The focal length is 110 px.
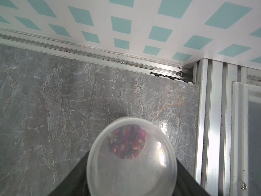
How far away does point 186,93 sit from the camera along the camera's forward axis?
0.203 meters

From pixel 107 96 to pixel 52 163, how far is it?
0.412ft

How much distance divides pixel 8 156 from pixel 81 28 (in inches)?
8.60

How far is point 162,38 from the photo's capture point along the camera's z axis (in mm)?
179

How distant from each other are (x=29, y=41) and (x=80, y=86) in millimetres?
138

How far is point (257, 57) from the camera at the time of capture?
0.596 feet

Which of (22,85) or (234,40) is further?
(22,85)

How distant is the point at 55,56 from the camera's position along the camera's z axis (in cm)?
19.5

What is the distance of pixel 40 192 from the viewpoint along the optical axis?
0.167 m

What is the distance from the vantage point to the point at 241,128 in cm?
19.7

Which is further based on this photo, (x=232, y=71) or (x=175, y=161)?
(x=232, y=71)

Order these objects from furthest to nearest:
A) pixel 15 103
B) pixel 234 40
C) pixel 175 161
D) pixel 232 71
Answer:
1. pixel 232 71
2. pixel 15 103
3. pixel 234 40
4. pixel 175 161

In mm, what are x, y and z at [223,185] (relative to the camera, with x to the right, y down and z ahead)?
(152, 133, 187)

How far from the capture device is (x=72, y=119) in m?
0.184

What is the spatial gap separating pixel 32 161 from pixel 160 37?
0.266m

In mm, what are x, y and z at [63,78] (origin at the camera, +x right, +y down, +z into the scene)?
(-115, -31, 191)

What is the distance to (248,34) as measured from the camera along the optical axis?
0.467 ft

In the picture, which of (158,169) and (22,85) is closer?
(158,169)

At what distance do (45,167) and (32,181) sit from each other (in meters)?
0.023

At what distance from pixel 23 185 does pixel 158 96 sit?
24.1cm

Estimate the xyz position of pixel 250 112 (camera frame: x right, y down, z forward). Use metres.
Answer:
(0.215, 0.024, 0.202)

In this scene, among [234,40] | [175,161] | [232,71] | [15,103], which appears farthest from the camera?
[232,71]

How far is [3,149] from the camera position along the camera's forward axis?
0.171 meters
